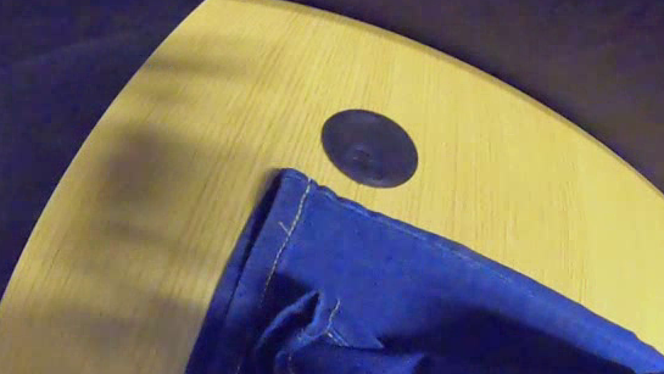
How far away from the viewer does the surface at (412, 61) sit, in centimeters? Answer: Roughly 25.1 cm from the viewpoint.
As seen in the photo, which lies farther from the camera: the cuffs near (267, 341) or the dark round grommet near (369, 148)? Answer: I think the dark round grommet.
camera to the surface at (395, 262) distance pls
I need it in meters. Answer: I'd say 0.167 m.
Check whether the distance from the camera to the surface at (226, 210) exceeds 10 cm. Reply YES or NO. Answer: YES
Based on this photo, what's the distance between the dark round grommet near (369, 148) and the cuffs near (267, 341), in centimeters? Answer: approx 12.0 cm
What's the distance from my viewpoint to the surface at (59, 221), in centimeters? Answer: I'd say 13.8 cm.
